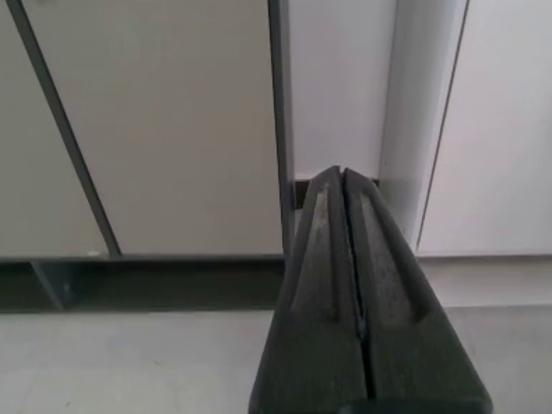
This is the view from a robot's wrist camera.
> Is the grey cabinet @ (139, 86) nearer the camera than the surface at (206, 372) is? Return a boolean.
true
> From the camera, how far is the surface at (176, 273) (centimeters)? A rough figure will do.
72 cm
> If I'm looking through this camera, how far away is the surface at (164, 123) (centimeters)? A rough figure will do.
49 cm
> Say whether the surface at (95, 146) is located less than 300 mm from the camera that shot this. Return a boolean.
false
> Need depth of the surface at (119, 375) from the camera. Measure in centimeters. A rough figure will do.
65 cm
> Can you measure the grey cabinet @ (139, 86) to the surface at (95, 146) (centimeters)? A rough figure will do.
9 cm
